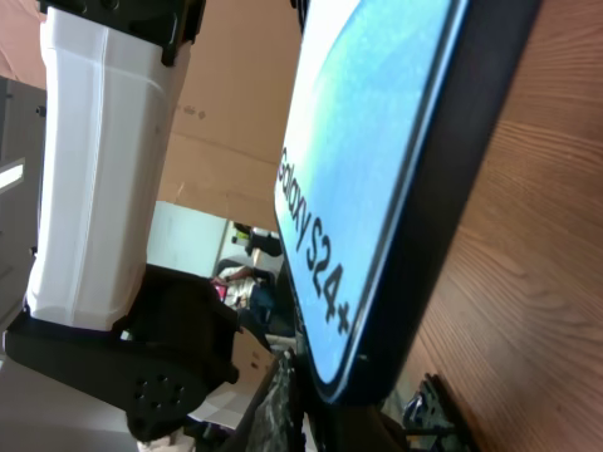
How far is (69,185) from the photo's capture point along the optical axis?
22.1cm

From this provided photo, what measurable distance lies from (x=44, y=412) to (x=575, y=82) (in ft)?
16.053

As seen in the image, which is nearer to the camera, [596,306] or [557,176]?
[596,306]

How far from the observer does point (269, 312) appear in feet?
11.291

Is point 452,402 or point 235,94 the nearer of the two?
point 452,402

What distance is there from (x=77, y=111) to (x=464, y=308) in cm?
52.4

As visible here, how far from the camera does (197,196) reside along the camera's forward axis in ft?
3.080

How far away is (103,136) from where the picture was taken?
21.1 centimetres

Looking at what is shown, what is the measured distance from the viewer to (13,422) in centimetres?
398.2

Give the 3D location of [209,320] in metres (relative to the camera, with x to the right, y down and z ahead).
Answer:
(-0.066, 0.069, 0.300)

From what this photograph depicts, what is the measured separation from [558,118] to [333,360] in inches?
21.26

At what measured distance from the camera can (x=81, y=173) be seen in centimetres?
21.9

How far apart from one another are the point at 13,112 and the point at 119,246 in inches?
155.16

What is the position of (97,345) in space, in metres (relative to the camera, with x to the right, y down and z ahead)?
(-0.126, 0.074, 0.258)

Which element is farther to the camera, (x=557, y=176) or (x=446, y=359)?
(x=446, y=359)

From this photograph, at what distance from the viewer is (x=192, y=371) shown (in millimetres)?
267

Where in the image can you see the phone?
(363, 163)

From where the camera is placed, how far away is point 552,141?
480 millimetres
